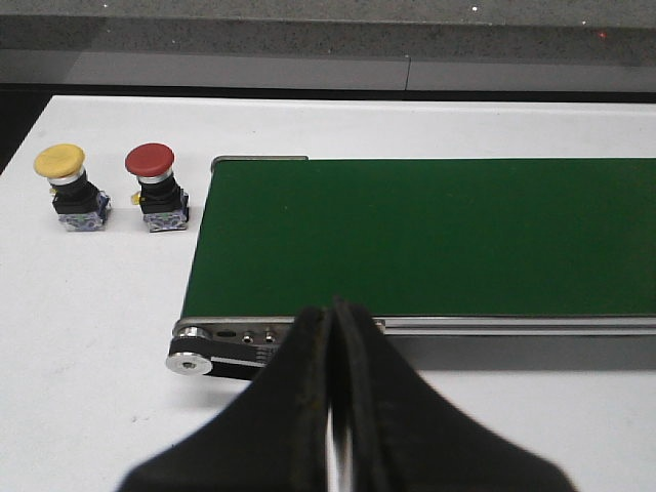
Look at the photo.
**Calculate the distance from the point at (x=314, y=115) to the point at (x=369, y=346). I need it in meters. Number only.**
0.504

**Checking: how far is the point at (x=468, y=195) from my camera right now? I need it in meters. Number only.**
0.390

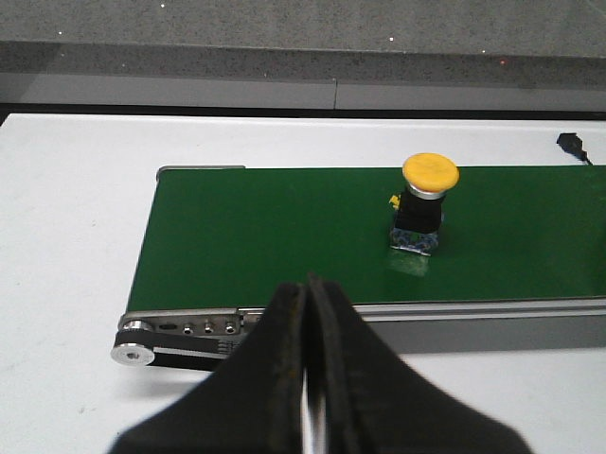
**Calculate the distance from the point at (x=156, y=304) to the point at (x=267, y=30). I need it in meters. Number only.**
0.385

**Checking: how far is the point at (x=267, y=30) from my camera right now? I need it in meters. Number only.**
0.576

